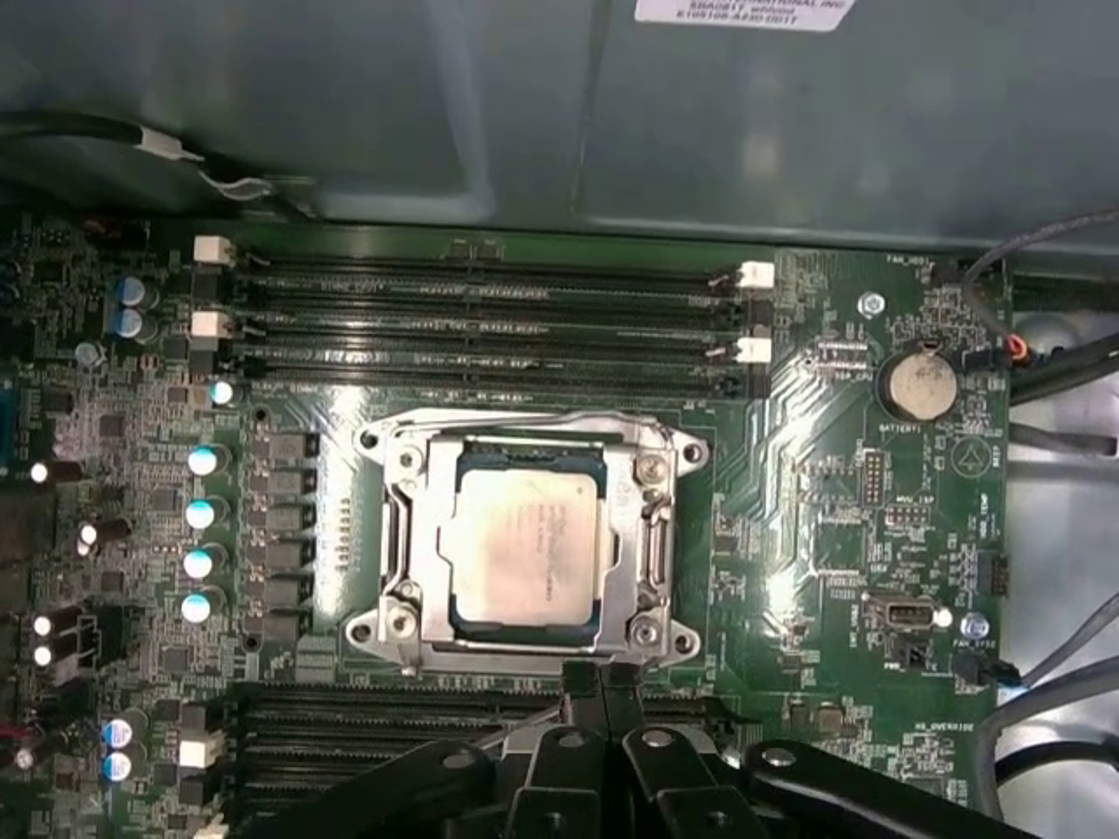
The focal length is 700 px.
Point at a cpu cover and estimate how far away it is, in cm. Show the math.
Position in the image: (651, 551)
Opposite edges: (382, 540), (674, 547)
Span in the image = sqrt((674 - 382)^2 + (547 - 540)^2) = 292 px
Real span ≈ 8.3 cm
Distance from the camera = focal length * real span / span in the image = 700 * 8.3 / 292 = 19.9 cm
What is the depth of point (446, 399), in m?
0.201
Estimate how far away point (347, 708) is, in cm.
19.8
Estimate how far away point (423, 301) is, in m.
0.199
